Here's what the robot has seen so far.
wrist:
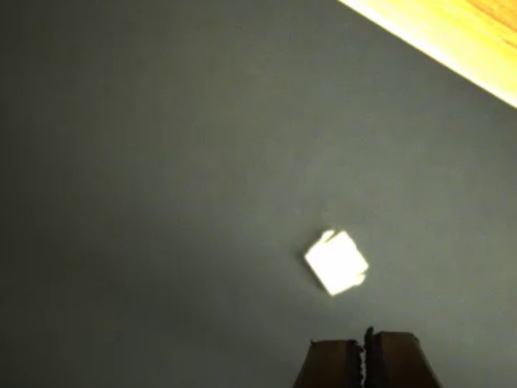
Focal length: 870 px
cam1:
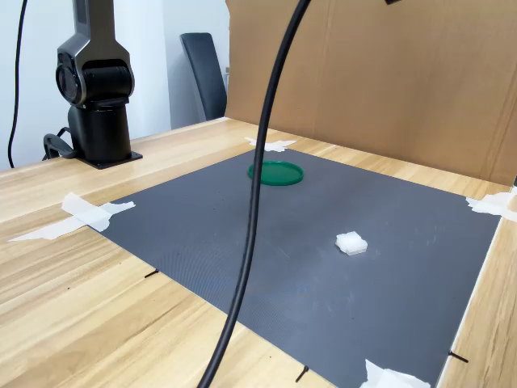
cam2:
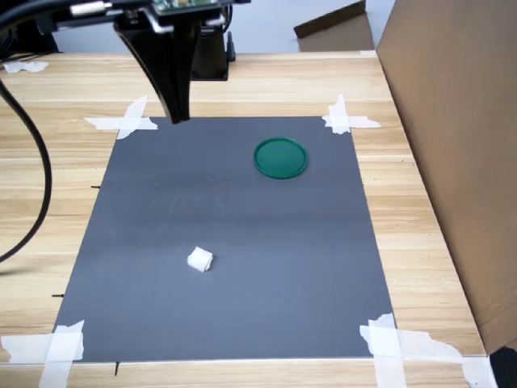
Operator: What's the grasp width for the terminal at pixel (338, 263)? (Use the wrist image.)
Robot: 23 mm
